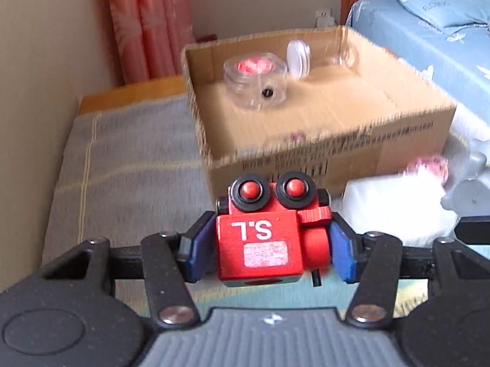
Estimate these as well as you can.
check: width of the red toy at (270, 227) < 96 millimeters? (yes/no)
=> Yes
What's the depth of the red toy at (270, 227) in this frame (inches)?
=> 5.0 inches
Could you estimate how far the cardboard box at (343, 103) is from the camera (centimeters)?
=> 41.0 centimeters
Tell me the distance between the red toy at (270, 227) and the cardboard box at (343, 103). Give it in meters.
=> 0.308 meters
